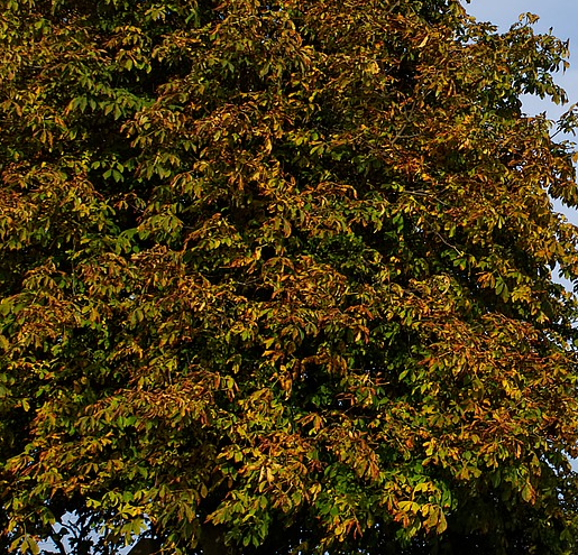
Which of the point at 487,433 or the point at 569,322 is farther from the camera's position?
the point at 569,322

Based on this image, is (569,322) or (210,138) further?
(569,322)

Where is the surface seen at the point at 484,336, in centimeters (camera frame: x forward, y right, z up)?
(1414, 230, -70)

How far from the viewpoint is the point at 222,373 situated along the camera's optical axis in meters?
13.6

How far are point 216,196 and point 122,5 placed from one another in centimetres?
344

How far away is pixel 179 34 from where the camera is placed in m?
15.0

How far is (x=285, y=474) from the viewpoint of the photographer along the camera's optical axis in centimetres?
1235

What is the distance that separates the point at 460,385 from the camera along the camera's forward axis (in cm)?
1383

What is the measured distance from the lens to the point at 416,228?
49.7ft

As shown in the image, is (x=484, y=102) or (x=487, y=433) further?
(x=484, y=102)

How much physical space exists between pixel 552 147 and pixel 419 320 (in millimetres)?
4742

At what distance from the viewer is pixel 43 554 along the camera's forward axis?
15833 mm

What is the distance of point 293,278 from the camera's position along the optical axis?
13.3 meters

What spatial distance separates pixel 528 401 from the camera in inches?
559

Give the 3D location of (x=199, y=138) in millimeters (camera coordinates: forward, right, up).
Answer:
(14111, -1067, 1656)

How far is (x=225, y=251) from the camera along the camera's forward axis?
546 inches

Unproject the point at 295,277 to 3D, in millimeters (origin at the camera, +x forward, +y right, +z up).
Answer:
(13293, 73, 4)

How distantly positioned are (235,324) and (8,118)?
13.5 ft

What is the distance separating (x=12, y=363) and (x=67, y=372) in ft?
2.20

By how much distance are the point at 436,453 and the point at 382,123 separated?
4.35 metres

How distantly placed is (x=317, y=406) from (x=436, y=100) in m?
4.76
